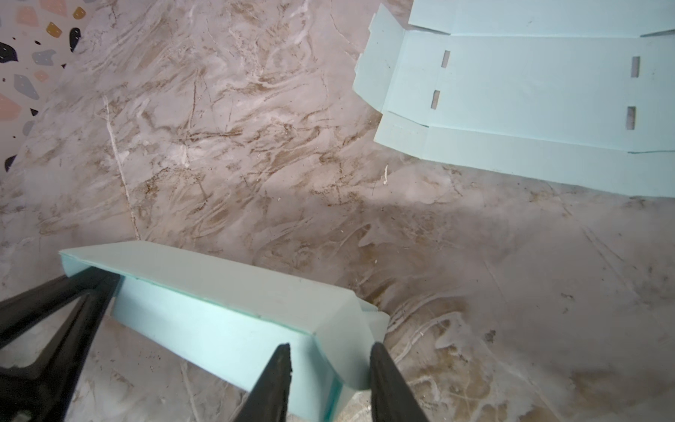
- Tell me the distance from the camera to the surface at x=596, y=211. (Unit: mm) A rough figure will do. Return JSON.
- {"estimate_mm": 193}
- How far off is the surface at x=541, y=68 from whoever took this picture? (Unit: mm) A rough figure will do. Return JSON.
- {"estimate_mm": 230}
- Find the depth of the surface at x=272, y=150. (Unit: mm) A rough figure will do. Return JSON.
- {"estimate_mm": 281}
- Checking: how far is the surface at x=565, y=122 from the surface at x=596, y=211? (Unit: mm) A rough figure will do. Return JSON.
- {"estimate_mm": 71}
